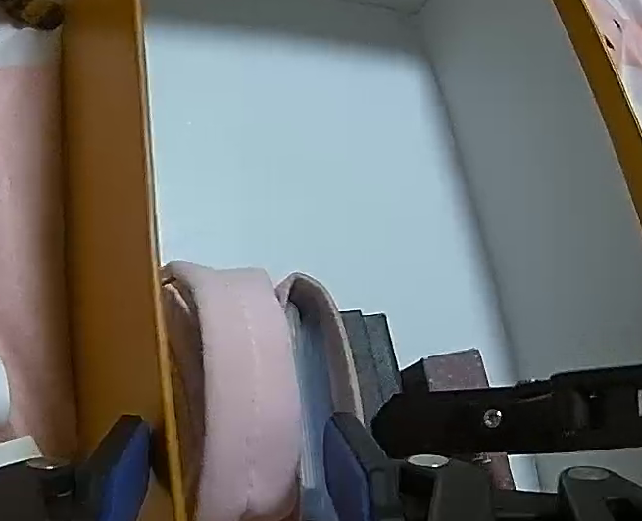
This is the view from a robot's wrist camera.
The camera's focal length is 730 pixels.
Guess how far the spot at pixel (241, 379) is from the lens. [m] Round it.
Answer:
About 0.16 meters from the camera.
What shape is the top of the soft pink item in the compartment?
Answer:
Its top is rounded, with a smooth curved edge.
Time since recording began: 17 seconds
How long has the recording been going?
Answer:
17 seconds
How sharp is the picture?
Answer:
The picture is a little soft and grainy, but the main things can still be made out.
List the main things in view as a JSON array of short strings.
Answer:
["white-bottomed compartment", "orange-brown divider", "soft pink items", "dark grey blocky items", "black and blue gripper parts"]
